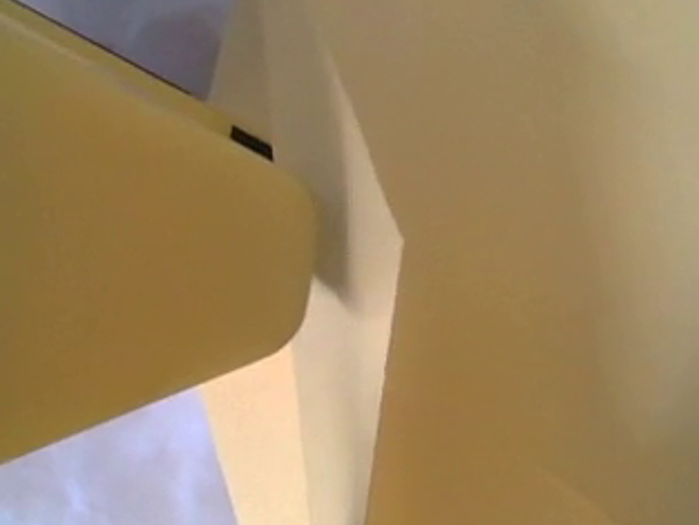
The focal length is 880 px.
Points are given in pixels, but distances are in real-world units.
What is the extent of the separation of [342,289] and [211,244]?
5.2 cm

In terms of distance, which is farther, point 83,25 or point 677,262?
point 83,25

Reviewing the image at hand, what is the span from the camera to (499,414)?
102mm

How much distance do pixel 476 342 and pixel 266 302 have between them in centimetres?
3.8

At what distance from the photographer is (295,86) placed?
12.6cm

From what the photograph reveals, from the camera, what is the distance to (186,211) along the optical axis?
0.216 ft

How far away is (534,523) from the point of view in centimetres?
9.9

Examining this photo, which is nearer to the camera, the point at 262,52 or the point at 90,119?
the point at 90,119

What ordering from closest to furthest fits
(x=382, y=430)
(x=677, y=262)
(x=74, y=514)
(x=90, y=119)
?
(x=90, y=119) → (x=677, y=262) → (x=382, y=430) → (x=74, y=514)

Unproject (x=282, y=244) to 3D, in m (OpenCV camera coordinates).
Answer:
(-0.006, -0.001, 0.074)

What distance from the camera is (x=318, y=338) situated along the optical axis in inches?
4.79

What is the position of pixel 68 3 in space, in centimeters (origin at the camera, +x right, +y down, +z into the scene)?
(-5.4, -5.0, 16.9)

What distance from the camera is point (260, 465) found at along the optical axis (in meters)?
0.131

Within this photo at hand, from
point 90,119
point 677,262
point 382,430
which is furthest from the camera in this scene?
point 382,430

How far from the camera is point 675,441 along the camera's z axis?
89mm

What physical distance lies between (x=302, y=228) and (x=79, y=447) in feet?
0.348

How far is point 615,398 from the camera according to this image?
0.093 meters

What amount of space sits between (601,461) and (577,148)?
3.4 centimetres

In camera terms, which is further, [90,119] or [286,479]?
[286,479]

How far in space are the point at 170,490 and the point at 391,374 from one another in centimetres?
5.4

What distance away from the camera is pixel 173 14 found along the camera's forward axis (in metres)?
0.148

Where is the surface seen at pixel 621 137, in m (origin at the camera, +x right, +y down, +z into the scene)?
(0.029, -0.013, 0.093)
